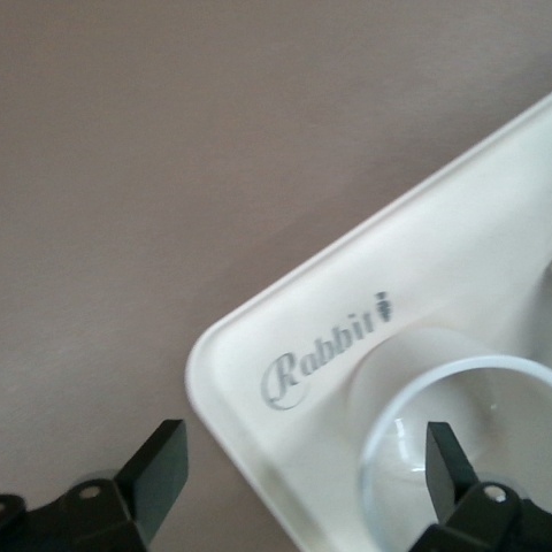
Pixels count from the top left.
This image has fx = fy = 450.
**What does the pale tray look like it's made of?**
It looks like it's made of smooth plastic.

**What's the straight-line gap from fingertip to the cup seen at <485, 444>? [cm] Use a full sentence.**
The separation between the fingertips and the cup seen at <485, 444> measures 13.2 cm.

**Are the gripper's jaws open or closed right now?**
They are open.

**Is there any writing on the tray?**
Yes, there is a word printed near its corner.

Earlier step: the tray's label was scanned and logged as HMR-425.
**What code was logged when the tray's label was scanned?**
HMR-425

